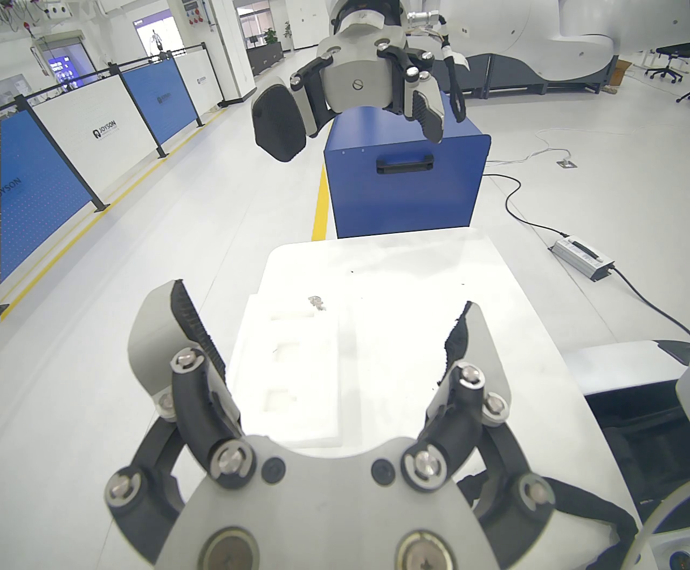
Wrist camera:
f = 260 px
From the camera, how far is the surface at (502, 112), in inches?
around 117.6 inches
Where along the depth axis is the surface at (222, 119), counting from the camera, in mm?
around 4843 millimetres
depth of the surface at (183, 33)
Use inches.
around 179.1 inches
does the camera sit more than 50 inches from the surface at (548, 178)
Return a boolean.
true
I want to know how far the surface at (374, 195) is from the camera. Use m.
around 0.716 metres
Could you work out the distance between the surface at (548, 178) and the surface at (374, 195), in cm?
around 204.8 centimetres
